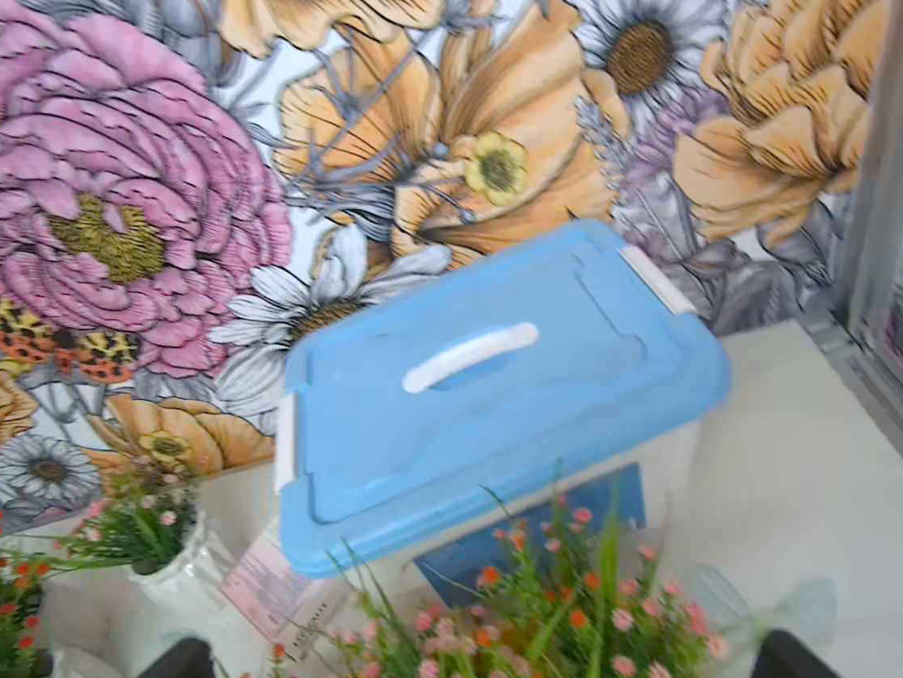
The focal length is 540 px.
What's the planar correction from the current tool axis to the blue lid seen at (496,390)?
You'd move 1.2cm to the right and 11.1cm down.
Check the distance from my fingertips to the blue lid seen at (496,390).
29.6cm from the fingertips.
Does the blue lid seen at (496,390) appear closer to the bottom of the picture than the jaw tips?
No.
